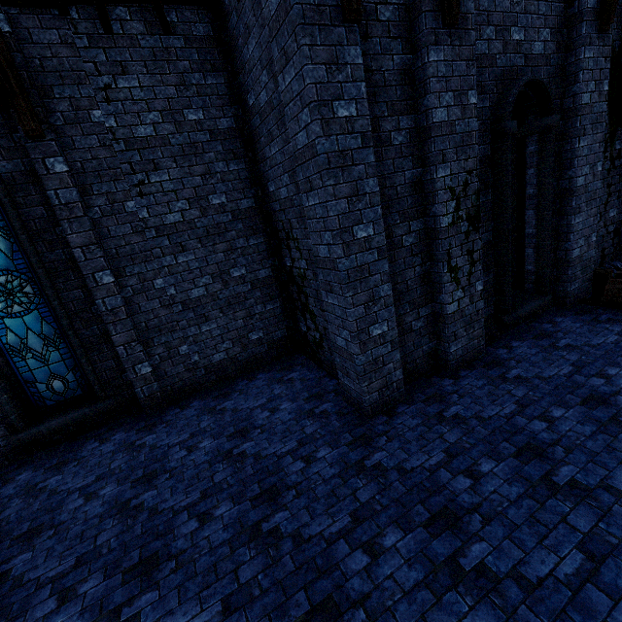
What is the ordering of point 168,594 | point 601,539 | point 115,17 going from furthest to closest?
1. point 115,17
2. point 168,594
3. point 601,539

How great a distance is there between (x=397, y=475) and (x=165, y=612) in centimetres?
281

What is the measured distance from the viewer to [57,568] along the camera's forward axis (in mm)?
3703

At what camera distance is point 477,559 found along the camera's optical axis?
2.91 meters

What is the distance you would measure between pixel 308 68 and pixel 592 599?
5.66 metres

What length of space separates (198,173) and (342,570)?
6.65m

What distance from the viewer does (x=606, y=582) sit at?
8.44ft

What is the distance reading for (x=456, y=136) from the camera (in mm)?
4695

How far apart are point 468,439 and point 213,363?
524 cm

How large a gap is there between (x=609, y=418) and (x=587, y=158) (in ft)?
17.5

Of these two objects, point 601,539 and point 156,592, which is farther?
point 156,592

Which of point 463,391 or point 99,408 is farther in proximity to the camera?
point 99,408

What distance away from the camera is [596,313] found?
6707 mm

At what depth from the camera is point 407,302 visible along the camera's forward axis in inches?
209

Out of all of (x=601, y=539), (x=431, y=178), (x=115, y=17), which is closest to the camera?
(x=601, y=539)

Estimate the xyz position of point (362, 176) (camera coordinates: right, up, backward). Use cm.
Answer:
(68, 178, -412)

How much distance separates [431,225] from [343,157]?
199 centimetres

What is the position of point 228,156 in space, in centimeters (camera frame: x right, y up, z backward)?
(-168, 316, -638)

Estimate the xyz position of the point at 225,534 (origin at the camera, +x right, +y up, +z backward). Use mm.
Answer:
(-1003, -2632, -3670)

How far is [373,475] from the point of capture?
4.01 metres

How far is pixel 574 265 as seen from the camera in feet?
22.7

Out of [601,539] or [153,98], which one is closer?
[601,539]

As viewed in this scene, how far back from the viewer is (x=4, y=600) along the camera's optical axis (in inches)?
137
